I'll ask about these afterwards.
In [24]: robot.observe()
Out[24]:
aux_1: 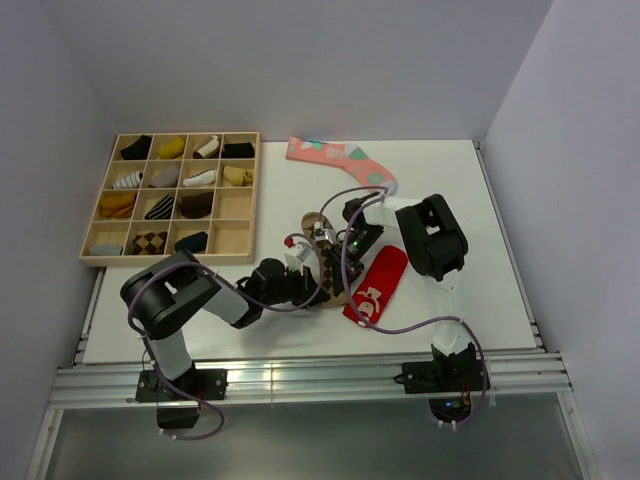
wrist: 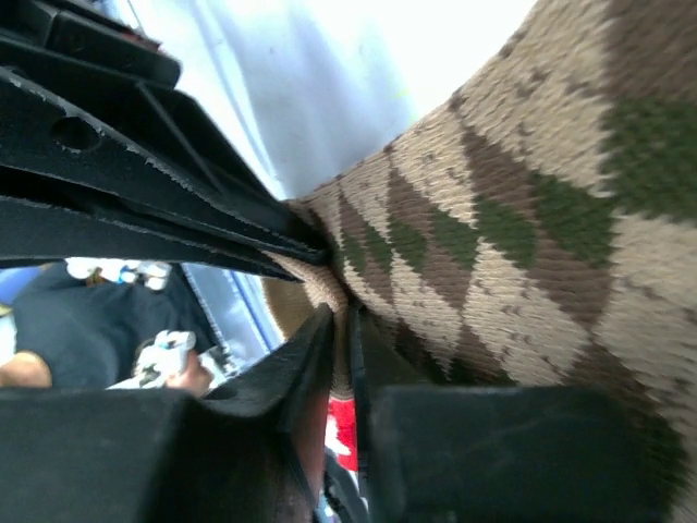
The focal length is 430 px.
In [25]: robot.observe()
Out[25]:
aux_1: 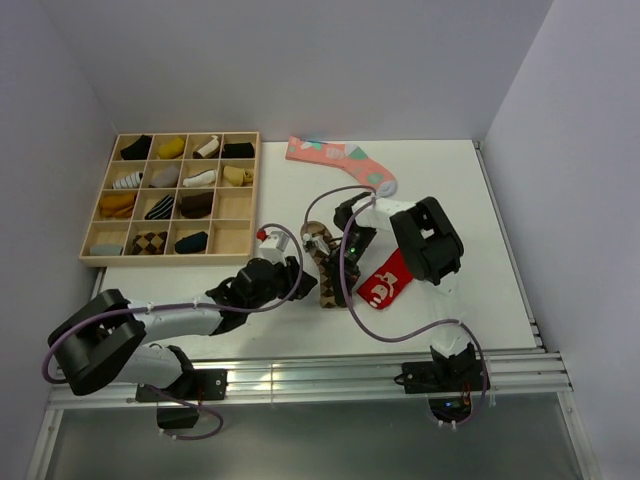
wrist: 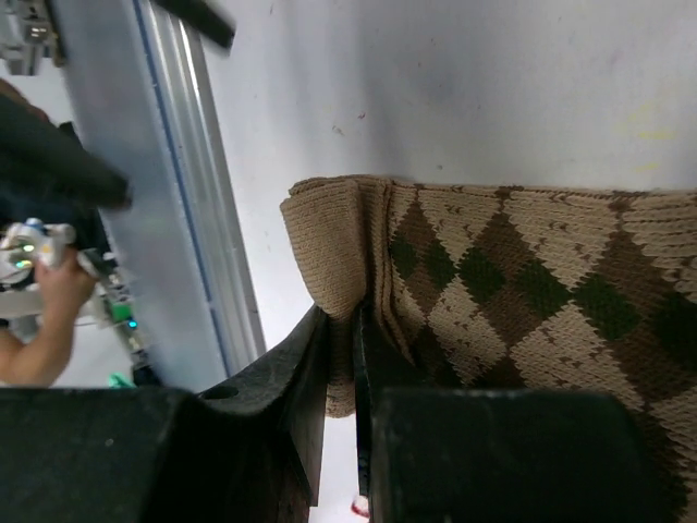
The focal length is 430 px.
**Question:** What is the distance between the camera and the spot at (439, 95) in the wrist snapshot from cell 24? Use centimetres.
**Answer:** The spot at (439, 95) in the wrist snapshot from cell 24 appears at a camera distance of 8.5 cm.

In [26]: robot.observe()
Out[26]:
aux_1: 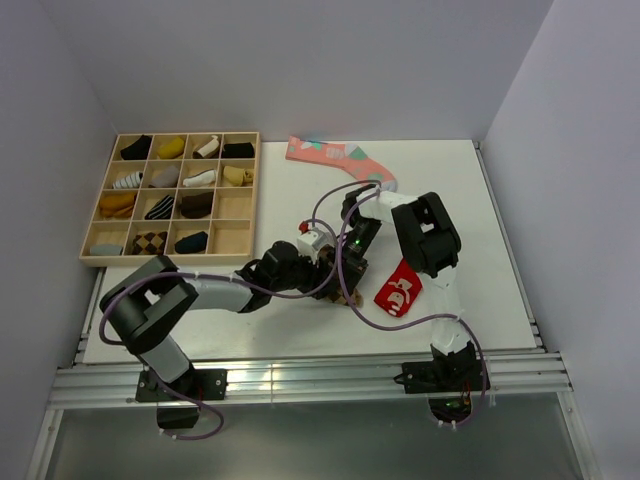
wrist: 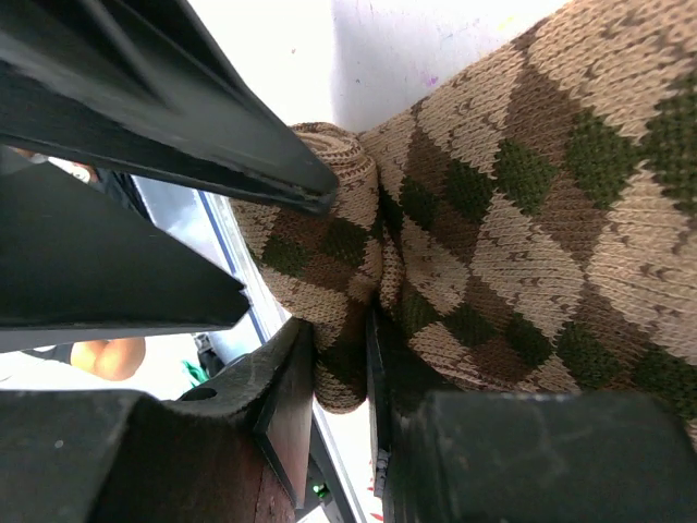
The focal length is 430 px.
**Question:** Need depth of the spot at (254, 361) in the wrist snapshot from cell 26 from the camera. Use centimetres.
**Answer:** The camera's distance to the spot at (254, 361) in the wrist snapshot from cell 26 comes out to 9.3 cm.

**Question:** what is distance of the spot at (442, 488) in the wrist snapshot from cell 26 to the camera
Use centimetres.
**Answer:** The estimated depth of the spot at (442, 488) in the wrist snapshot from cell 26 from the camera is 3.0 cm.

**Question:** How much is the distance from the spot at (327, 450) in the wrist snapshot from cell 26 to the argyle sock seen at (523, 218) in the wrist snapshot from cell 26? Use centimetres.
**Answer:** The argyle sock seen at (523, 218) in the wrist snapshot from cell 26 lies at a distance from the spot at (327, 450) in the wrist snapshot from cell 26 of about 32.2 cm.

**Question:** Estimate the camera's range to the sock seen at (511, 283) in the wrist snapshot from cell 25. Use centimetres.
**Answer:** The sock seen at (511, 283) in the wrist snapshot from cell 25 sits 10.2 cm from the camera.

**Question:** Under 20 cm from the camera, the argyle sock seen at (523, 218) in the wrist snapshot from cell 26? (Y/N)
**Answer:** Y.

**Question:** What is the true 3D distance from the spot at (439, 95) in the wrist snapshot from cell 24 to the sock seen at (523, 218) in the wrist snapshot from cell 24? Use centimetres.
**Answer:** The distance of the spot at (439, 95) in the wrist snapshot from cell 24 from the sock seen at (523, 218) in the wrist snapshot from cell 24 is about 3.2 cm.

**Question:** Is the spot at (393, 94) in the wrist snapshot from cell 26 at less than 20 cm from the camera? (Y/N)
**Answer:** Y.

